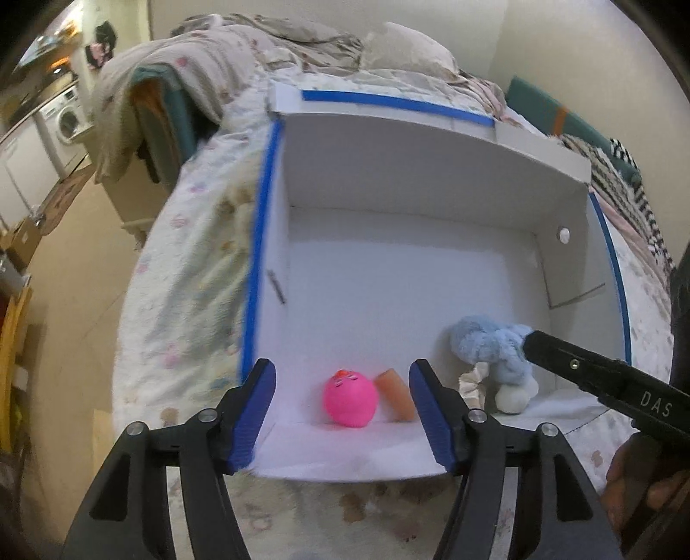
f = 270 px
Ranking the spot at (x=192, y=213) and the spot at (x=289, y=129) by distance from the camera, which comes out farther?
The spot at (x=192, y=213) is more distant.
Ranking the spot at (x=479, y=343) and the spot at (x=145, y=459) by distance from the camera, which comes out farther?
The spot at (x=479, y=343) is more distant.
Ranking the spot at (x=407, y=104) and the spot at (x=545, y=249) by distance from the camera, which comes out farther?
The spot at (x=407, y=104) is more distant.
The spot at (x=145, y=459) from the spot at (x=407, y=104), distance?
Roughly 479 millimetres in a straight line.
